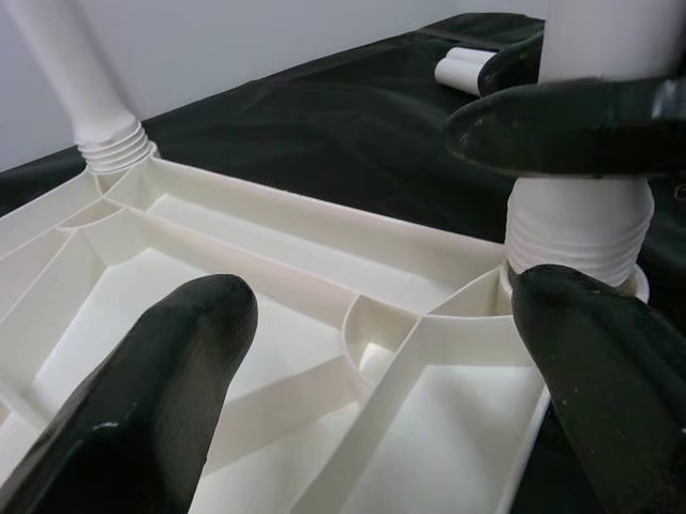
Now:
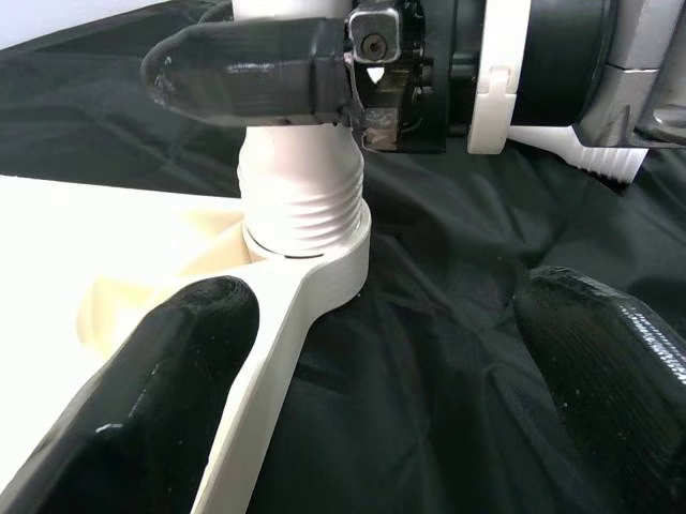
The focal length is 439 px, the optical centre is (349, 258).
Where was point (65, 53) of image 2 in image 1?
[318, 82]
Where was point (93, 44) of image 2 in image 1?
[340, 75]
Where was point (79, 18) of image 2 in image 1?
[330, 52]
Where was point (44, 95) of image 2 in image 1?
[299, 118]
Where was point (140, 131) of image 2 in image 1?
[379, 158]
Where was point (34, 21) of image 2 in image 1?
[297, 55]
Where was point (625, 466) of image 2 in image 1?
on the gripper
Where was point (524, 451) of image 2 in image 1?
out of view
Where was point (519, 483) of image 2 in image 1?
out of view
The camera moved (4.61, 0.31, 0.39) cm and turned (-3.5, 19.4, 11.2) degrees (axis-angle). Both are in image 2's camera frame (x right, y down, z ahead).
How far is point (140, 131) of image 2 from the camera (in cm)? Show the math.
Match in image 1: (379, 158)
Lens distortion: small
Without the rotation = (379, 158) rotated by (3.5, -19.4, -11.2) degrees = (203, 135)
Shift in x = 203 − 140 = 63 px
Pixels from centre = 203 − 349 = -146 px
Depth = (focal length × move right − pixels from centre × move ahead) / shift = (439 × 4.61 − (-146) × 0.39) / 63 = (2023.79 − (-56.94)) / 63 = 2080.73 / 63 = 33.0 cm
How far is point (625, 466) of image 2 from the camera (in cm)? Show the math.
Match in image 1: it moves with the camera, so can't triangulate
Depth ≈ 6.4 cm
